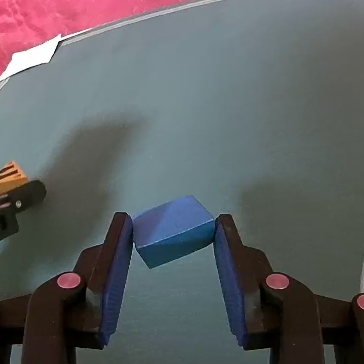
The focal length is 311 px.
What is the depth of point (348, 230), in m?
0.166
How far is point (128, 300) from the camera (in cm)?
18.1
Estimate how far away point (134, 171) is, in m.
0.267
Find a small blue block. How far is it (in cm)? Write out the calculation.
Location: (173, 234)
Opposite edges: (134, 245), (211, 215)
Apparent size = √((211 - 134)² + (245 - 215)²) = 83 px
True size ≈ 3.1 cm
Distance = focal length · true size / apparent size = 311 · 3.1 / 83 = 11.6 cm
